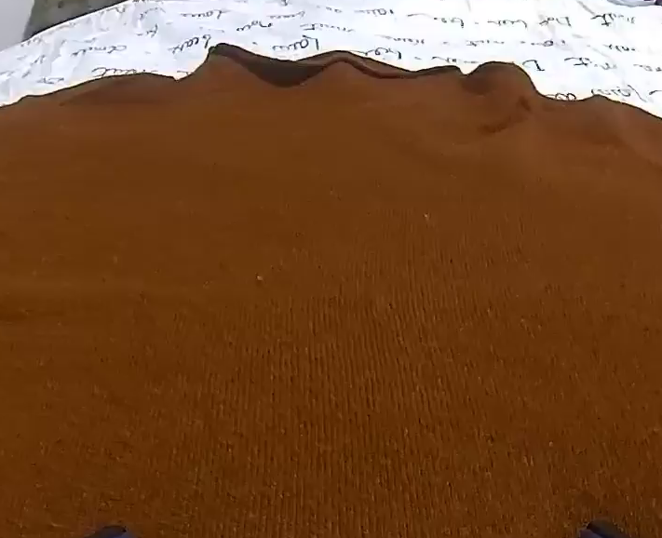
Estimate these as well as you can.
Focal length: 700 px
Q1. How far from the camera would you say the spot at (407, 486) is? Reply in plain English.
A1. It's 15.4 cm away.

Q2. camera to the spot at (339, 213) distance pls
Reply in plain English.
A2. That's 27.1 cm.

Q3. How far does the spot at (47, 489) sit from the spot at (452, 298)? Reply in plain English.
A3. I'd say 13.3 cm.

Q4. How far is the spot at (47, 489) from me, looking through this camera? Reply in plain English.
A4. 15.4 cm.

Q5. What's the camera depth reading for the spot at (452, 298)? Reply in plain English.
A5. The camera is 21.9 cm from the spot at (452, 298).

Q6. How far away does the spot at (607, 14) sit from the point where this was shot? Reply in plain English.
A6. Around 61.5 cm.

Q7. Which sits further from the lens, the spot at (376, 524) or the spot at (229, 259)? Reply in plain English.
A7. It would be the spot at (229, 259).

